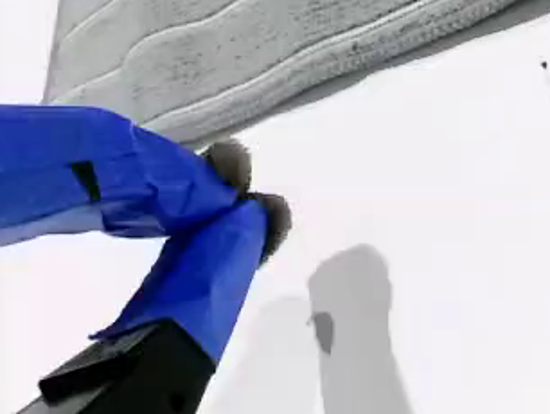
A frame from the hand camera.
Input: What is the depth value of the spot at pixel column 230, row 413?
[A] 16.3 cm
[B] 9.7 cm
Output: A
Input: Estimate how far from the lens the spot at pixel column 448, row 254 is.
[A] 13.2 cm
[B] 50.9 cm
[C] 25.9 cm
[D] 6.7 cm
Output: A
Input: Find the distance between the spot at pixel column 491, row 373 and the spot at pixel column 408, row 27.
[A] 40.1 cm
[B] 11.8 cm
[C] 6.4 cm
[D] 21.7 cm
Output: C
